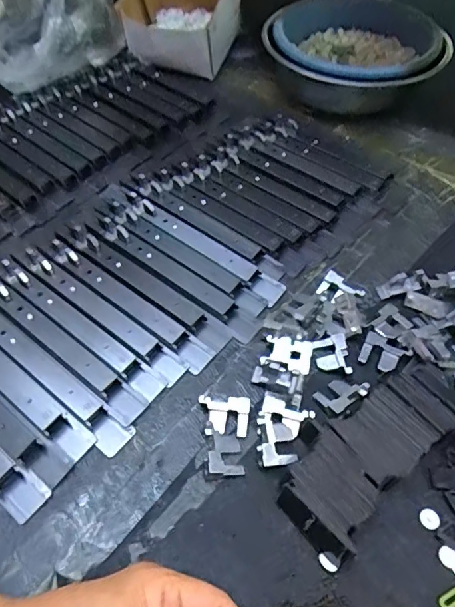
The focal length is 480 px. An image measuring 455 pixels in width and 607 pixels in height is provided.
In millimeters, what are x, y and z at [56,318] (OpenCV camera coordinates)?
(-136, 12, 376)

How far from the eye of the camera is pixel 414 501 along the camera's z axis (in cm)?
31.8

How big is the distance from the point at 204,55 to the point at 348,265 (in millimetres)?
346

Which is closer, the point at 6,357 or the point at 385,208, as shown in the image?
the point at 6,357

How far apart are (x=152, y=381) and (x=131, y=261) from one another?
0.119 meters

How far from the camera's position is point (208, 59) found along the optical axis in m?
0.606

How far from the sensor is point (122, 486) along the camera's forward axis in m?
0.314

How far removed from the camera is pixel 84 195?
490 millimetres

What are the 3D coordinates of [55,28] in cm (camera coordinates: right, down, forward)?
(-18.1, -29.0, 49.5)

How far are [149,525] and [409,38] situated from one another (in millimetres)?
672

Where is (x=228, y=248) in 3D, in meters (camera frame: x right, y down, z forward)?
(0.001, -0.050, 0.430)

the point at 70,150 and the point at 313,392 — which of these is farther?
the point at 70,150

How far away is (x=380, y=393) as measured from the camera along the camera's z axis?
34.6 centimetres

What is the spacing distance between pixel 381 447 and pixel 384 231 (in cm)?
24.1

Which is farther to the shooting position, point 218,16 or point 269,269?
point 218,16

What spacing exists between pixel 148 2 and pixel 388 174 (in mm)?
417

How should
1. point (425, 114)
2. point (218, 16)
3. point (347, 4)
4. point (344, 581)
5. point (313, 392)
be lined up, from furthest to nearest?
point (425, 114) > point (347, 4) > point (218, 16) > point (313, 392) > point (344, 581)

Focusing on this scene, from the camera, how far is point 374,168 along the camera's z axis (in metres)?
0.527

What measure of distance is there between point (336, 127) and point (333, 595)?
0.490 meters

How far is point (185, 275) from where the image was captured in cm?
41.6

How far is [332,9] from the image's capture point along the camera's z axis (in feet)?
2.101

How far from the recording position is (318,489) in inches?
11.85

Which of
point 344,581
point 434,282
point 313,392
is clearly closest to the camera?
point 344,581
